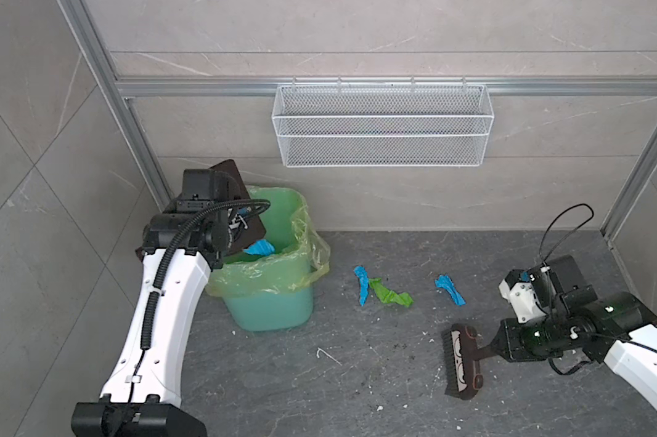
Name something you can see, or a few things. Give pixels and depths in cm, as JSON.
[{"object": "white wire mesh basket", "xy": [314, 126], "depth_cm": 91.3}, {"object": "lime green paper scrap", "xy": [400, 298], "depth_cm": 106.9}, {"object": "blue paper scrap", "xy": [444, 281], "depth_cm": 110.7}]
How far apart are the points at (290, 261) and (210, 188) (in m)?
0.260
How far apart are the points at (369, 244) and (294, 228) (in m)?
0.367
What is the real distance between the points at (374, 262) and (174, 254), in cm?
69.2
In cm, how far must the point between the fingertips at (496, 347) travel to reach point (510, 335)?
10.9
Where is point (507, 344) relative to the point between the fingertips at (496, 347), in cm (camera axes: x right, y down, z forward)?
-1.2, -2.2, -10.7
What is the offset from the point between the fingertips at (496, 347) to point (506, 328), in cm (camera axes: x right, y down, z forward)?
-1.1, -4.7, -10.1
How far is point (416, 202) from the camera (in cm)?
120.7
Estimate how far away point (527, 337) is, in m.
0.679
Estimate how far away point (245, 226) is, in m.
0.739
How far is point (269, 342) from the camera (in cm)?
102.0
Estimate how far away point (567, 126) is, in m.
1.029
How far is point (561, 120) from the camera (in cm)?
101.8
